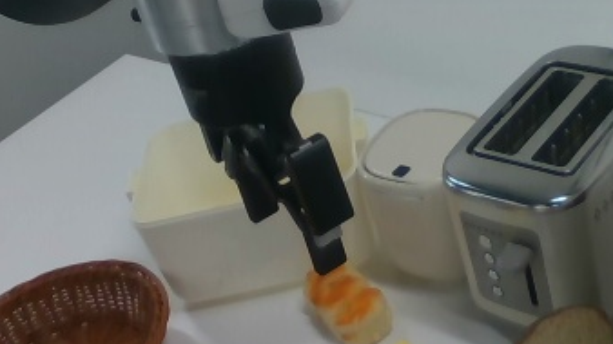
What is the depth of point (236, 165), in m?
0.73
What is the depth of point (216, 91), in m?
0.65
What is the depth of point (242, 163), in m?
0.74
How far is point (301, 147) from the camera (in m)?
0.65
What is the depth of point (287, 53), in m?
0.66
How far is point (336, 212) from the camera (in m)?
0.67
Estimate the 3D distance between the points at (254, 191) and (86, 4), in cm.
24.2
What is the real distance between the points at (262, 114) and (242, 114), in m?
0.01
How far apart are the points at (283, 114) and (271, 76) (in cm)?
2.6
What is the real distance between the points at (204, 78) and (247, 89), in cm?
2.6
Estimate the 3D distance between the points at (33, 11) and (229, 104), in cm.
13.9
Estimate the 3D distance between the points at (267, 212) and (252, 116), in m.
0.14
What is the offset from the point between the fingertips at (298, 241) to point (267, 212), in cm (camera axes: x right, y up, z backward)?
-2.5, 1.7, -3.2
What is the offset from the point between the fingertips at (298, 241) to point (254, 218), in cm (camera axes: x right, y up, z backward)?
-3.3, 1.3, -2.7
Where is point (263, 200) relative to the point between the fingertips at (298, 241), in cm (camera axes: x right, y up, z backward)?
-2.7, 2.6, -2.7
